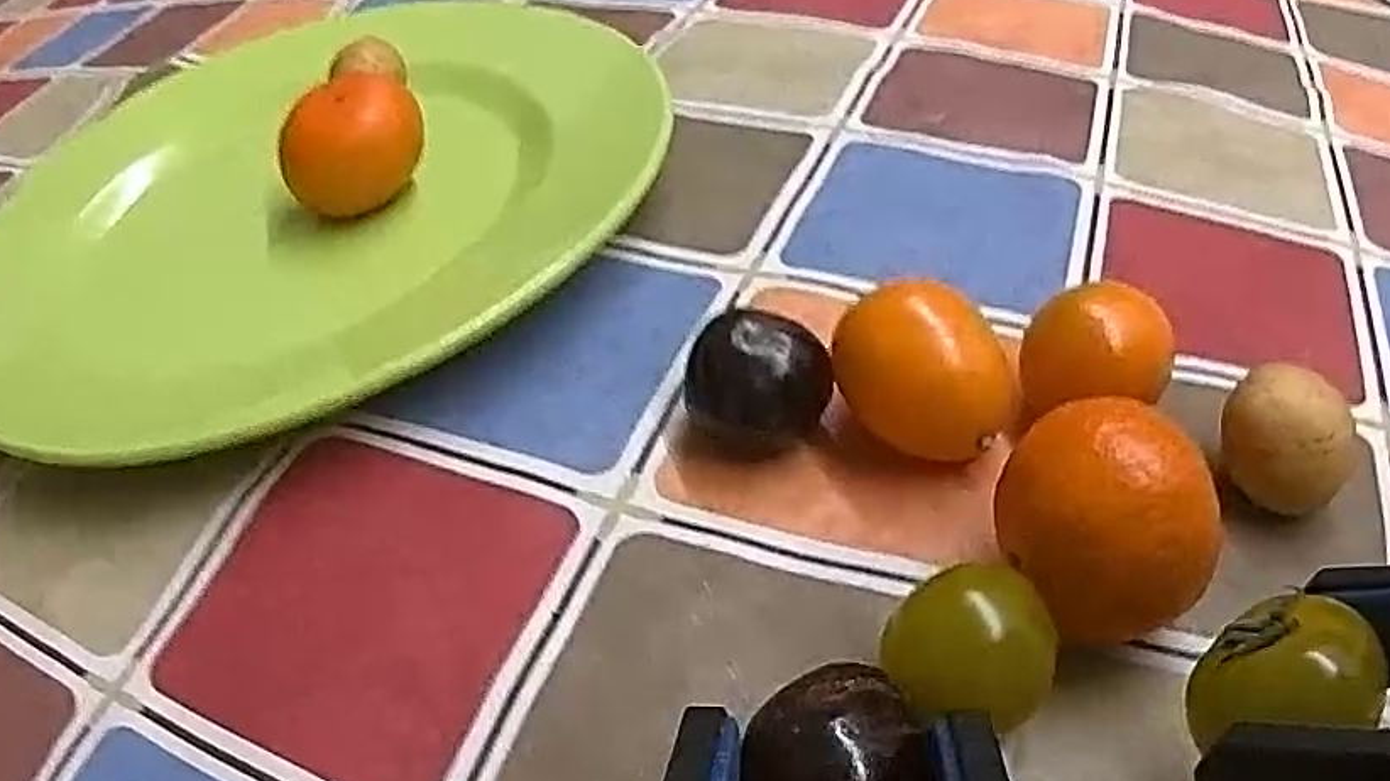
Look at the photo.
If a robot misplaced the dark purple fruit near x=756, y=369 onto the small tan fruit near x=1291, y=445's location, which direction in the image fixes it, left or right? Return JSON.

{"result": "left"}

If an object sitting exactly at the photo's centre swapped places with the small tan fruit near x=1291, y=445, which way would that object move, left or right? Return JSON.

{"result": "right"}

